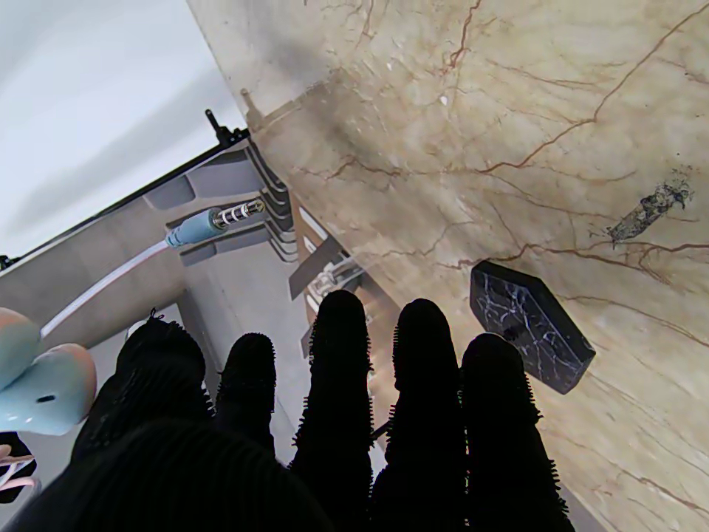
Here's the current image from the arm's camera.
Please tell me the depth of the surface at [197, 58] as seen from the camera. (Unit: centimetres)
The depth is 137.9 cm.

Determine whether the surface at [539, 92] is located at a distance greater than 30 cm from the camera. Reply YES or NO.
NO.

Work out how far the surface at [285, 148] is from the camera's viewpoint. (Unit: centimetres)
63.1 cm, roughly.

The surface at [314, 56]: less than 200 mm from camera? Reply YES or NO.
NO.

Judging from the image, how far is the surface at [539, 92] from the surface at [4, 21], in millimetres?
I get 1518 mm.

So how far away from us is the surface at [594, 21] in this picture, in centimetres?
The depth is 13.7 cm.

